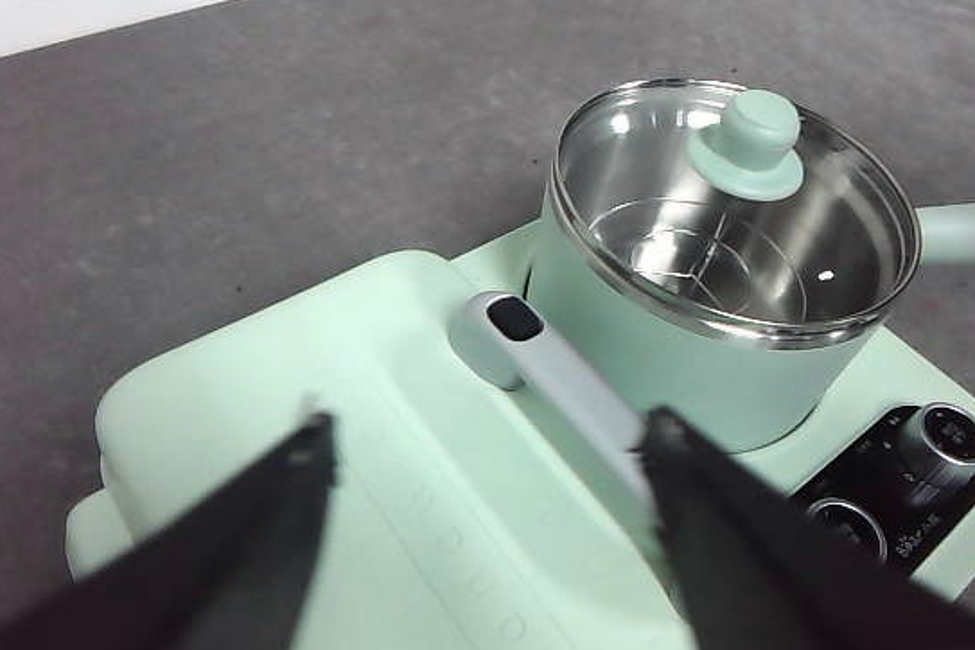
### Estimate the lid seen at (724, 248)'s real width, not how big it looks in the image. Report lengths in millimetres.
101 mm

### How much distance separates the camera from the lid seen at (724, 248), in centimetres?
40.9 cm

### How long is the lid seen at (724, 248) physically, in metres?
0.154 m

